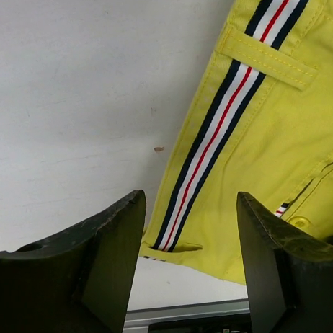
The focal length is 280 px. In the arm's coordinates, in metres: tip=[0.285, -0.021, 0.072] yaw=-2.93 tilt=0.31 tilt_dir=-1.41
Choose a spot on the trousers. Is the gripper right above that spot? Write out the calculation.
Trousers: pixel (321, 121)
Going straight down, the gripper lands at: (190, 163)
Offset right in the image ≈ 0.077 m
Offset up in the image ≈ 0.027 m
Image right, in the arm's axes = (cos(yaw), sin(yaw)) = (cos(-2.93), sin(-2.93)) = (-0.978, -0.210)
Image up, in the arm's axes = (-sin(yaw), cos(yaw)) = (0.210, -0.978)
Move = offset right × image right + offset up × image up = 0.077 × (-0.978, -0.210) + 0.027 × (0.210, -0.978) = (-0.070, -0.043) m
Goal = tip + move = (0.285, -0.021) + (-0.070, -0.043) = (0.215, -0.064) m
Distance to move = √((-0.070)² + (-0.043)²) = 0.082 m
Lined up (within 0.02 m)? 0.082 ≥ 0.02, so no
